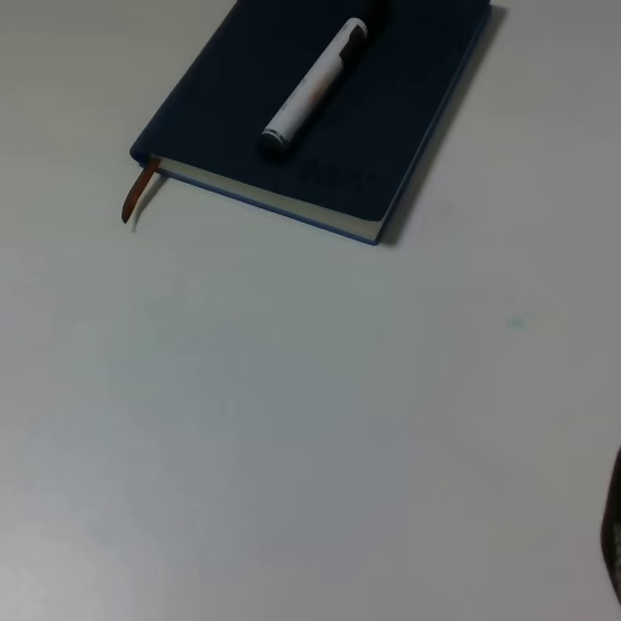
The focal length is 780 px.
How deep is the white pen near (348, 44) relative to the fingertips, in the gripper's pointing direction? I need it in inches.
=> Approx. 14.9 inches.
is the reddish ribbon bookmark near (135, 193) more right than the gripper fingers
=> No.
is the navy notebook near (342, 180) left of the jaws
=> No.
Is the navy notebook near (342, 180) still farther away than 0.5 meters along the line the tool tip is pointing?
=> No.
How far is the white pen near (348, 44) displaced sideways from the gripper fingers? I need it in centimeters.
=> For the white pen near (348, 44): 5.7 centimeters to the right.
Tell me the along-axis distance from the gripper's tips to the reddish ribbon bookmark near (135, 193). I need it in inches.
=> It's 12.7 inches.
